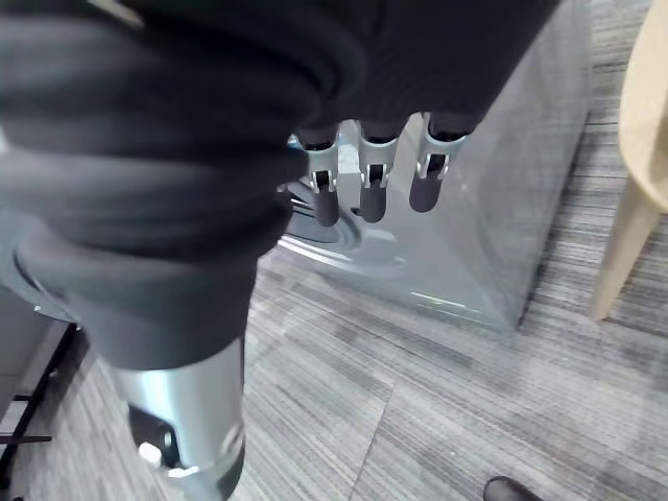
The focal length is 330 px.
> At what distance from the camera does the surface at column 280, row 480 appear? Tell me briefly.
Approximately 827 millimeters.
> Could you estimate how much farther the surface at column 357, row 336 is from the camera than the surface at column 490, row 354? Answer in a sentence.
Depth difference is 200 millimeters.
> How far away from the viewer does the surface at column 634, row 305 sit? Tell me briefly.
552 millimeters from the camera.
> What depth does the camera see the surface at column 144, row 343 at? Tell me briefly.
About 66 millimeters.
> How far is the surface at column 337, row 448 from me, looking through this camera? Tell me briefly.
Looks like 769 millimeters.
